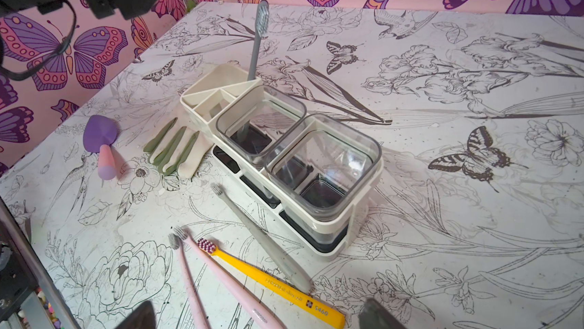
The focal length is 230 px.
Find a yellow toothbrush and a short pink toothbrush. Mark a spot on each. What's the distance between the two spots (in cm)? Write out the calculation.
Yellow toothbrush: at (276, 284), depth ≈ 24.6 cm
Short pink toothbrush: at (231, 287), depth ≈ 25.8 cm
Gap across the image ≈ 5.1 cm
Depth gap = 25.8 − 24.6 = 1.2 cm
Straight-line distance = √(gap across the image² + depth gap²) = √(5.1² + 1.2²) = 5.2 cm
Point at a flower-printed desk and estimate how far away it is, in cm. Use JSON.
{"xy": [468, 266], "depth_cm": 22.2}
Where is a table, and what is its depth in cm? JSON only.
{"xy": [468, 230], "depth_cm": 23.7}
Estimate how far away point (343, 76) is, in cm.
39.8
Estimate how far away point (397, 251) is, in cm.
24.3
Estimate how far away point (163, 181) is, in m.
0.373
